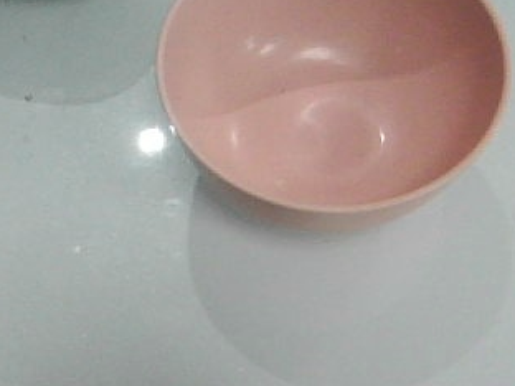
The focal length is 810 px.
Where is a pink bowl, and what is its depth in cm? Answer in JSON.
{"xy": [332, 70], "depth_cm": 36.8}
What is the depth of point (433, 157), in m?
0.332
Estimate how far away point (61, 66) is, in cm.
38.8
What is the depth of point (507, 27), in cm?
39.2
